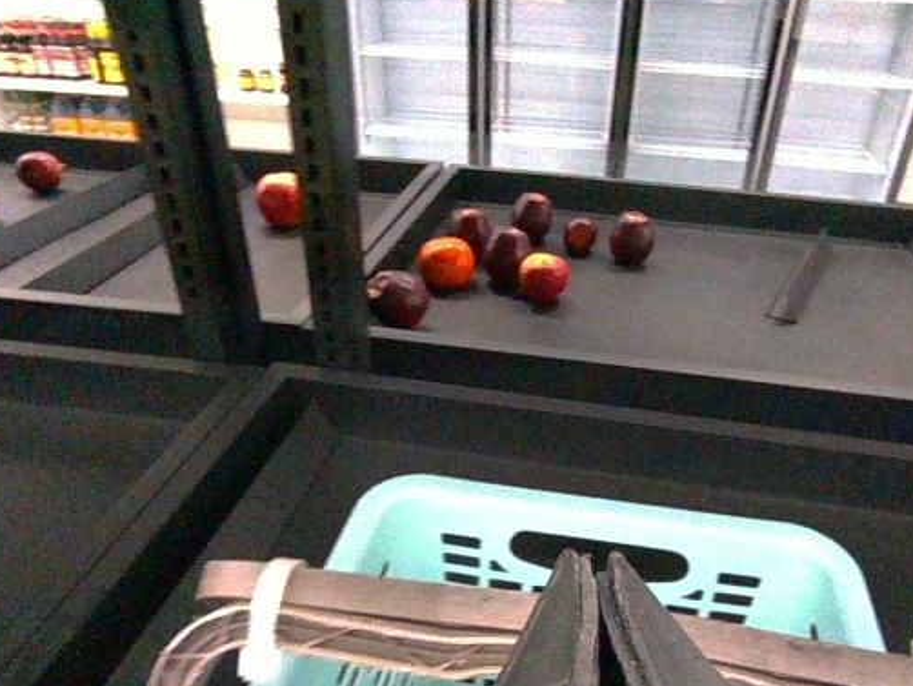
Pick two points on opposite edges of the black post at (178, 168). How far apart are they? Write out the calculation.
Physical span: about 7.4 cm
Endpoints: (150, 174), (227, 159)
Apparent span = sqrt((227 - 150)^2 + (174 - 159)^2) = 78 px
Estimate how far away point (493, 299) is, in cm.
112.1
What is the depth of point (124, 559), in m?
0.54
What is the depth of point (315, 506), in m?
0.68
